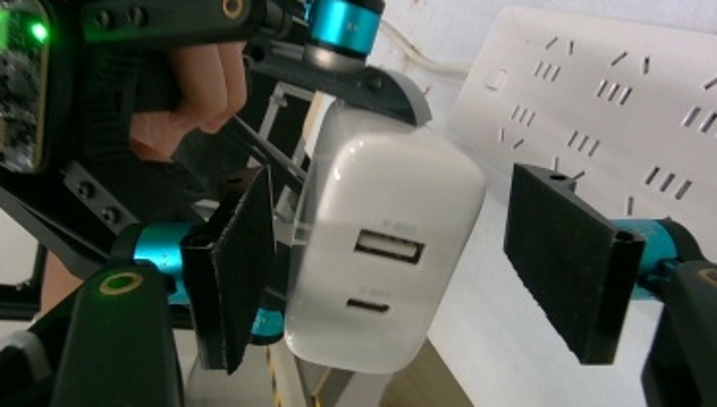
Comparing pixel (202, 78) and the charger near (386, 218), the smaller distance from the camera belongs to the charger near (386, 218).
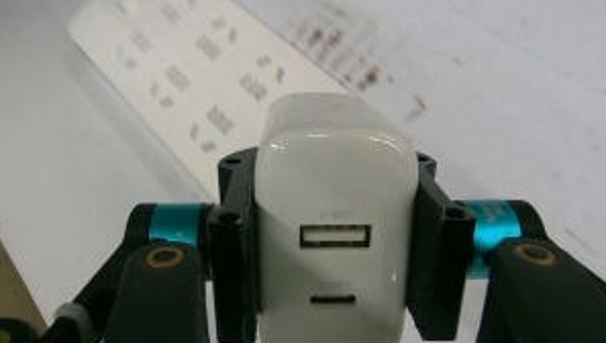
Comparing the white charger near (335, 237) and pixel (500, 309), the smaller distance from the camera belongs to pixel (500, 309).
